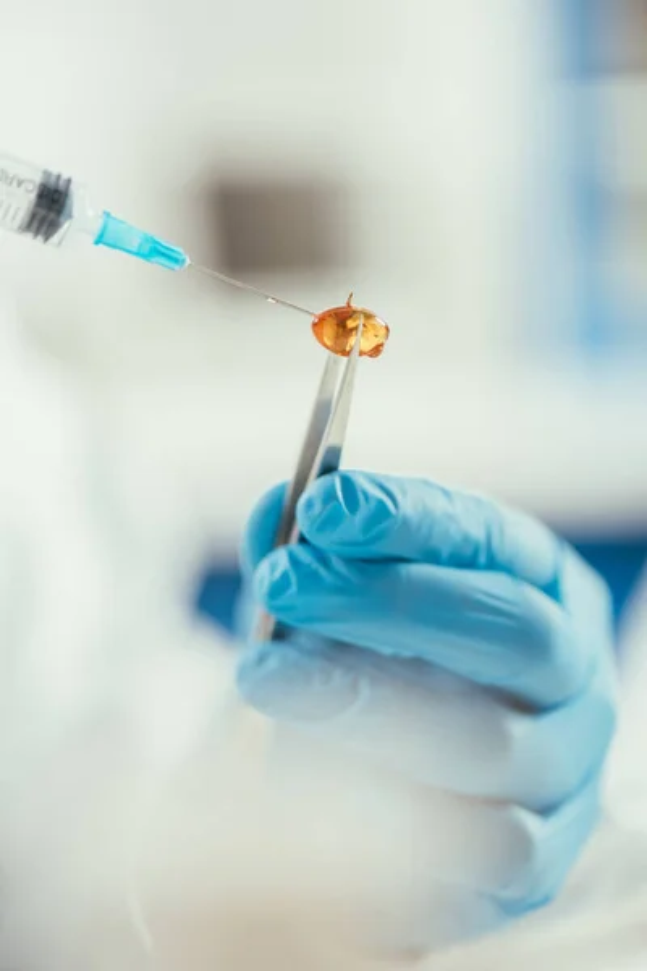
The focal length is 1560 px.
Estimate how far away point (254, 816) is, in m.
0.389
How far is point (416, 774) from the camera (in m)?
0.375
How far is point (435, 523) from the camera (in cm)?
36.9
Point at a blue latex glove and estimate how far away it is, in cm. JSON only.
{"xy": [447, 667], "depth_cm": 37.5}
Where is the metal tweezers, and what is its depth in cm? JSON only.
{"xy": [316, 453], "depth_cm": 35.2}
